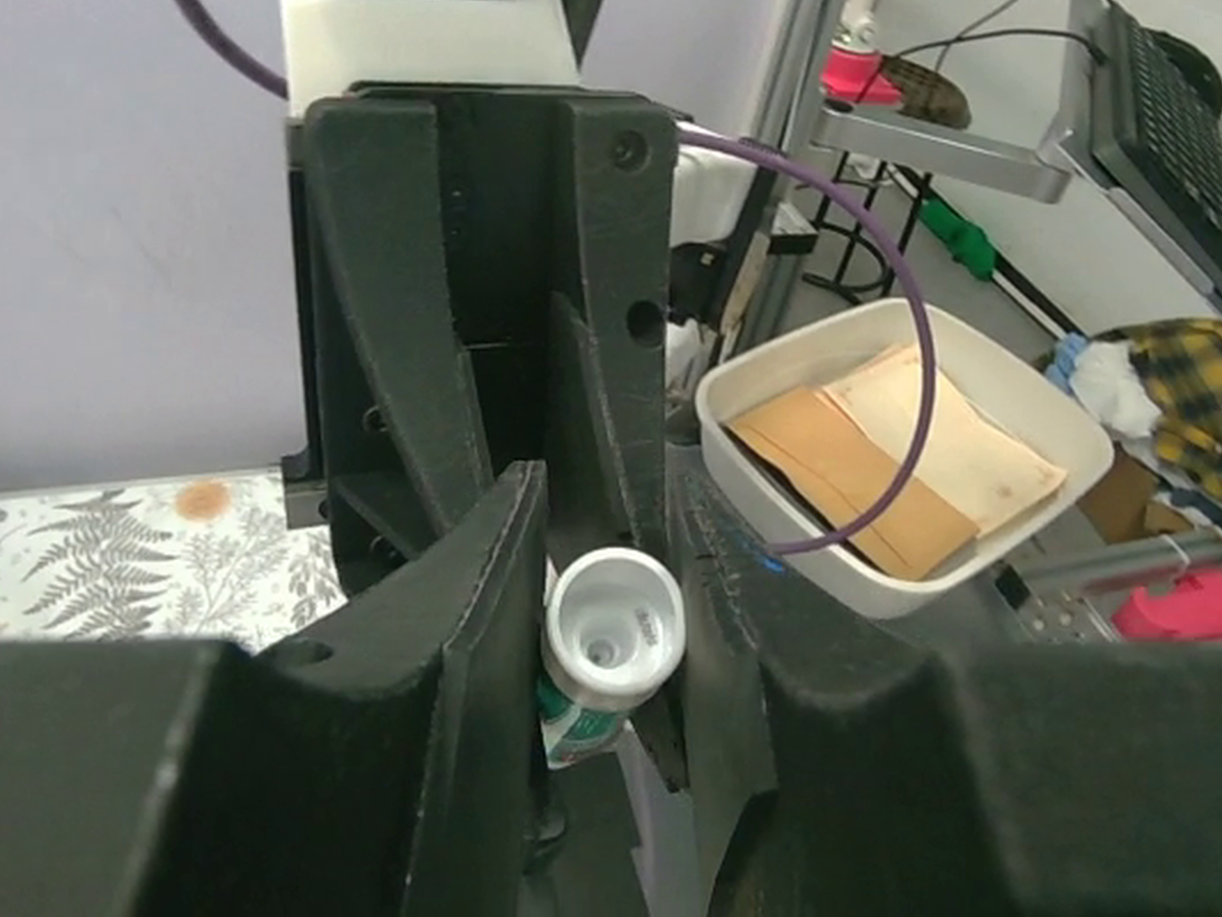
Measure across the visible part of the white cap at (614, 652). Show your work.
True size ≈ 2.2 cm
Endpoints: (614, 549), (614, 711)
Size in pixels = 711 - 549 = 162 px
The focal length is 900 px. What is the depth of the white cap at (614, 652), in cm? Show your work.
Depth = focal length · true size / size in pixels = 900 · 2.2 / 162 = 12.2 cm
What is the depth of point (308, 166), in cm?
15.0
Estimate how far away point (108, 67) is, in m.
0.539
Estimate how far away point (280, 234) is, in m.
0.646
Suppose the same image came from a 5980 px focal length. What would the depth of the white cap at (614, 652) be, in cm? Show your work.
Depth = focal length · true size / size in pixels = 5980 · 2.2 / 162 = 81.2 cm
